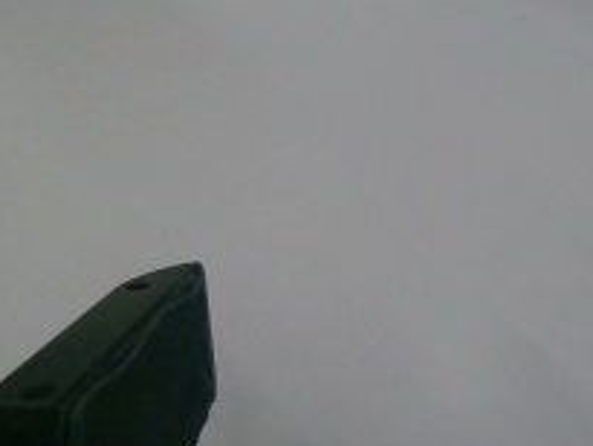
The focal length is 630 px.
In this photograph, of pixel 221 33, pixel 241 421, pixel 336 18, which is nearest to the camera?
pixel 241 421

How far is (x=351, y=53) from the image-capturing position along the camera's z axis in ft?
0.855

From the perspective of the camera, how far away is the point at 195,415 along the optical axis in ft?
0.297

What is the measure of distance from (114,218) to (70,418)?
119 millimetres

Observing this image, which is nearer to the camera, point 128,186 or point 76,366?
point 76,366

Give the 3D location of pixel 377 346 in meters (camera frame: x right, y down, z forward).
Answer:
(0.020, 0.031, 0.155)

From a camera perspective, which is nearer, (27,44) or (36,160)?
(36,160)

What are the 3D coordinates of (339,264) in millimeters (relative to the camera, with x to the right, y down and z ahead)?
(12, 12, 173)

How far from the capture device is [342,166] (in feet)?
0.674

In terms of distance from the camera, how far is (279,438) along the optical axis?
13.4 cm

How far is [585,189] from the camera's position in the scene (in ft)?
0.701

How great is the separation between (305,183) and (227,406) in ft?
0.260

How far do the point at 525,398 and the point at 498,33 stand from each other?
21.0 centimetres

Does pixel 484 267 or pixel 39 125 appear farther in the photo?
pixel 39 125

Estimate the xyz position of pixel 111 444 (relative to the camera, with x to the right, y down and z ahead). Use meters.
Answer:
(-0.019, 0.023, 0.068)

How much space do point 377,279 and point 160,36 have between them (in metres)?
0.135

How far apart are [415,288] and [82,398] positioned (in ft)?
0.386

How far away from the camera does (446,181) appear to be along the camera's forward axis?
0.677 feet

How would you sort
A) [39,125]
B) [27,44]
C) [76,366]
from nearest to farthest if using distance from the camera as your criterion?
[76,366] < [39,125] < [27,44]

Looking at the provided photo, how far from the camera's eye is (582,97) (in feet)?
0.868

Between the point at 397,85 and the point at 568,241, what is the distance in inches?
3.75

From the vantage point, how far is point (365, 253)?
17.8 cm

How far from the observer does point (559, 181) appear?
215 mm
